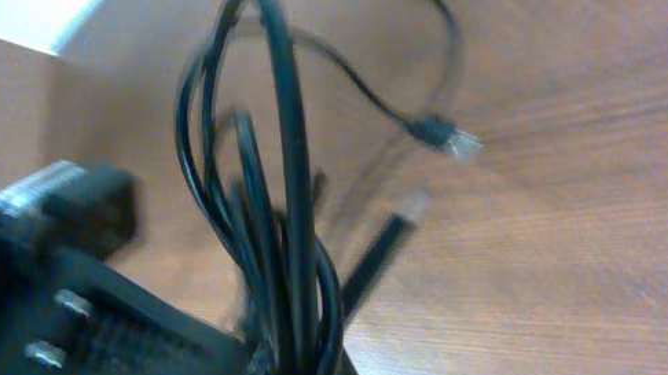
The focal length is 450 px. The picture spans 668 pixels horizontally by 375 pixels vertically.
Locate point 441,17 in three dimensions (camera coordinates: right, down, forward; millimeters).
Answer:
(64, -101, 272)

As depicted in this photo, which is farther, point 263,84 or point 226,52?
point 226,52

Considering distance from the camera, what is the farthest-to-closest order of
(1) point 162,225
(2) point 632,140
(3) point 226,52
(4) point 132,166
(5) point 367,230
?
1. (4) point 132,166
2. (1) point 162,225
3. (3) point 226,52
4. (5) point 367,230
5. (2) point 632,140

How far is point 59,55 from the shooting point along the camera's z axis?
830 millimetres

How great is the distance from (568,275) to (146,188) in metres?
0.447

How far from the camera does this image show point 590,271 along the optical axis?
19.9 centimetres

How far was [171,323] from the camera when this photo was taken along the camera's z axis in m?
0.153

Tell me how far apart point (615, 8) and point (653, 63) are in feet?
0.106

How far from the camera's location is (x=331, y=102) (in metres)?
0.323

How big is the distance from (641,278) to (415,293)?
0.107 m

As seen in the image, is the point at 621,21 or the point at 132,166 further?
the point at 132,166

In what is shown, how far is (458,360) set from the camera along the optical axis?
23.1 cm

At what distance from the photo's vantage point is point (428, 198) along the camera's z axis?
0.258m

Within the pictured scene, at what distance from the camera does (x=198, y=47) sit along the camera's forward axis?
0.473m

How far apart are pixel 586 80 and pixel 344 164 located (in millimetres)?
148

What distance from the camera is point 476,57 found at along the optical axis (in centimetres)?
25.3

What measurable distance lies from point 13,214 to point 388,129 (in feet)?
0.674

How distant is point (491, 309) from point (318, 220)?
132 millimetres

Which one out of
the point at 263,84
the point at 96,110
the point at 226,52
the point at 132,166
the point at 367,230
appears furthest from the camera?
the point at 96,110

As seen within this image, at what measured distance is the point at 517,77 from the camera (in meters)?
0.234

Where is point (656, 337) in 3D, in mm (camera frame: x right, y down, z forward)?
(127, 59, 180)

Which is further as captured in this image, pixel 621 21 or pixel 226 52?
pixel 226 52

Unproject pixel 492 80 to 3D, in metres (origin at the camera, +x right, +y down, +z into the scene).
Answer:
(0.084, -0.057, 0.243)
